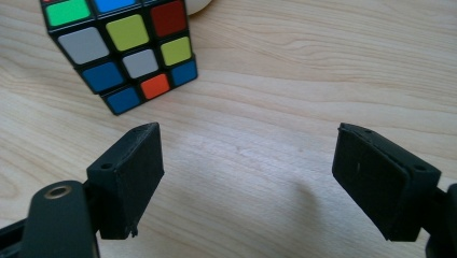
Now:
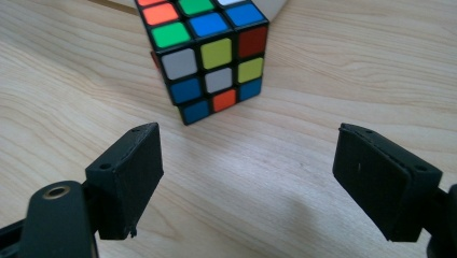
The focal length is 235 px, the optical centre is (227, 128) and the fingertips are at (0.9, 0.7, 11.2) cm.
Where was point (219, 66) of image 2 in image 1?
[136, 47]
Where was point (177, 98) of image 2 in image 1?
[95, 85]
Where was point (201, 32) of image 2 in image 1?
[104, 7]
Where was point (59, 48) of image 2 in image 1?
out of view
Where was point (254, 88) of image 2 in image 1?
[189, 72]
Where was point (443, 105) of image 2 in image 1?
[380, 80]
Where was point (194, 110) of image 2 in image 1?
[121, 98]
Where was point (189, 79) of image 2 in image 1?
[103, 63]
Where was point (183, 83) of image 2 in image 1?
[97, 68]
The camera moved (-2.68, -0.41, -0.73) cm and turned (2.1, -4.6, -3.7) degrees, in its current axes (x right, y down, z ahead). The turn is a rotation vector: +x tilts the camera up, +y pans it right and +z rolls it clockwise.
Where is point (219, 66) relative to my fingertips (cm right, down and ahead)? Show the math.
In image 1: (136, 47)
Lens distortion: small
Without the rotation = (136, 47) rotated by (-2.1, 4.6, 3.7) degrees = (163, 54)
Shift in x = 163 - 219 = -56 px
Pixels from centre = 163 - 227 = -64 px
Depth = (focal length * move right - pixels from centre * move ahead) / shift = (235 * (-2.68) - (-64) * (-0.73)) / (-56) = (-629.8 - 46.72) / (-56) = -676.52 / (-56) = 12.1 cm
Right of the camera = (x - centre x) * depth / focal length = (219 - 227) * 12.1 / 235 = -0.4 cm
Down from the camera = (y - centre y) * depth / focal length = (66 - 128) * 12.1 / 235 = -3.2 cm
From the fingertips = (right, down, depth) - fingertips = (-0.4, -3.2, 12.1) - (0.9, 0.7, 11.2) = (-1.3, -3.9, 0.9) cm
Between the fingers? no
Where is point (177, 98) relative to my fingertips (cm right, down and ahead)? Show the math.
In image 1: (95, 85)
Lens distortion: small
Without the rotation = (95, 85) rotated by (-2.1, 4.6, 3.7) degrees = (122, 88)
Shift in x = 122 - 177 = -55 px
Pixels from centre = 122 - 227 = -105 px
Depth = (focal length * move right - pixels from centre * move ahead) / shift = (235 * (-2.68) - (-105) * (-0.73)) / (-55) = (-629.8 - 76.65) / (-55) = -706.45 / (-55) = 12.8 cm
Right of the camera = (x - centre x) * depth / focal length = (177 - 227) * 12.8 / 235 = -2.7 cm
Down from the camera = (y - centre y) * depth / focal length = (98 - 128) * 12.8 / 235 = -1.6 cm
From the fingertips = (right, down, depth) - fingertips = (-2.7, -1.6, 12.8) - (0.9, 0.7, 11.2) = (-3.6, -2.3, 1.6) cm
Between the fingers? no
